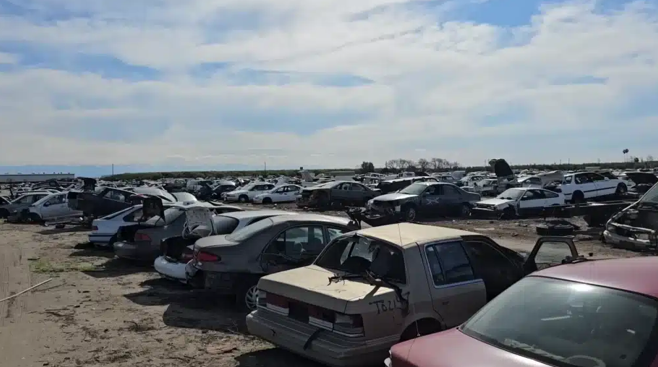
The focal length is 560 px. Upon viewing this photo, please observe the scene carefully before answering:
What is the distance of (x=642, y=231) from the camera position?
11.9m

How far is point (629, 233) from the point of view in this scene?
1223 cm

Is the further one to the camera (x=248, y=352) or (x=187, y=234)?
(x=187, y=234)

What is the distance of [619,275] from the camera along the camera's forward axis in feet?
12.0

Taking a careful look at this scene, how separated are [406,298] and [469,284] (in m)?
0.88

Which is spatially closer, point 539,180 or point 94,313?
point 94,313

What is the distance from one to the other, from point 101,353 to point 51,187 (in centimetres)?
4584

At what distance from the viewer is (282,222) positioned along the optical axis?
8622 mm

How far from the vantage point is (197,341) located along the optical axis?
7.14 m

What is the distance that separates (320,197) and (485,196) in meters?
11.9

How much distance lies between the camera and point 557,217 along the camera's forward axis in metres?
17.9

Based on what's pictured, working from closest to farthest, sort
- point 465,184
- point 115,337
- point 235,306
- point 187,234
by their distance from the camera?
point 115,337 → point 235,306 → point 187,234 → point 465,184

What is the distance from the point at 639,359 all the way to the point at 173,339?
5700 millimetres

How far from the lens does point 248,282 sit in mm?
8324

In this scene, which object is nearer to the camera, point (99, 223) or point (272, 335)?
point (272, 335)

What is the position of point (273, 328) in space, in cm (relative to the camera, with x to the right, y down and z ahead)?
(-59, 152, 594)

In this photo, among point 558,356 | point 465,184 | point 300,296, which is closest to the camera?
point 558,356

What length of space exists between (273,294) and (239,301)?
96.8 inches

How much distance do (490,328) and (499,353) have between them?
1.31ft

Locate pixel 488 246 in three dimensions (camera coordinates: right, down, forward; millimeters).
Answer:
(1883, 743, 6685)

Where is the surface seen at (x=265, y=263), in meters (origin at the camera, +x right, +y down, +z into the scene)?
(-0.95, 1.19, 8.36)

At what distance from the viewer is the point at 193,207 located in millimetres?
11581

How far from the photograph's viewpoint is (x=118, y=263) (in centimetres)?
1366
